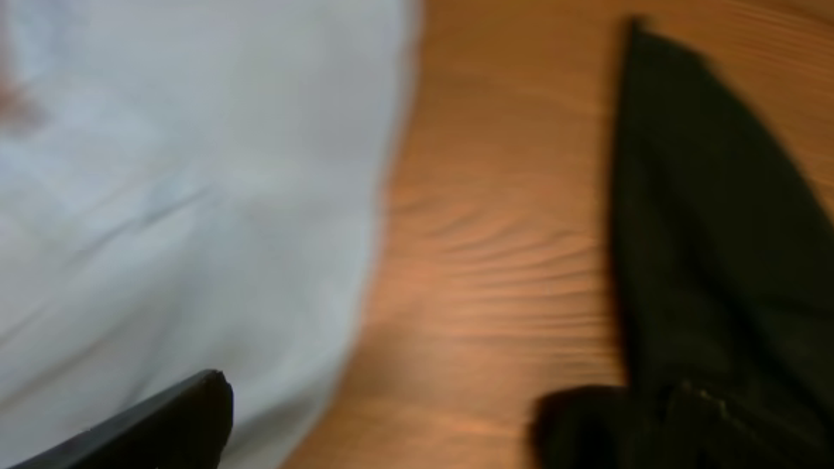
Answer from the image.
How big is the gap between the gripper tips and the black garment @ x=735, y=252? 31.4cm
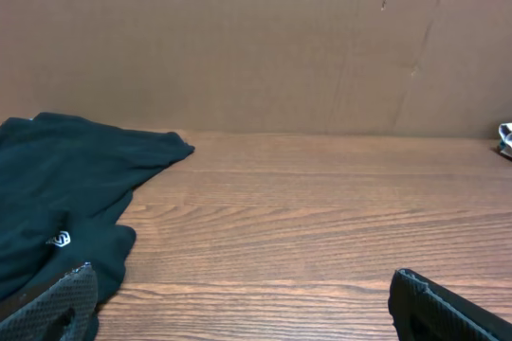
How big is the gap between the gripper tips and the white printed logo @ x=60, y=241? 28.1cm
